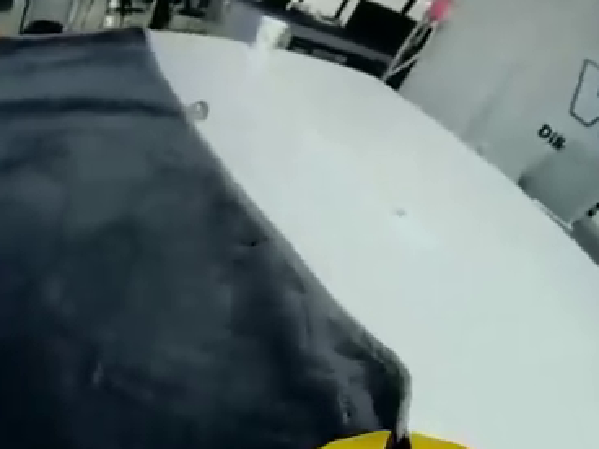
What distance separates the dark grey towel at column 88, row 344 from the camera? Roughly 0.140 meters.
the grey wall panel at column 578, row 51 further than 0.7 meters from cam
(yes/no) Yes.
For the white tabletop at column 497, row 327 and the spot at column 271, row 150, which is farther from the camera? The spot at column 271, row 150.
Compare the depth of the spot at column 166, row 238 and the spot at column 313, row 231. Which is farther? The spot at column 313, row 231.
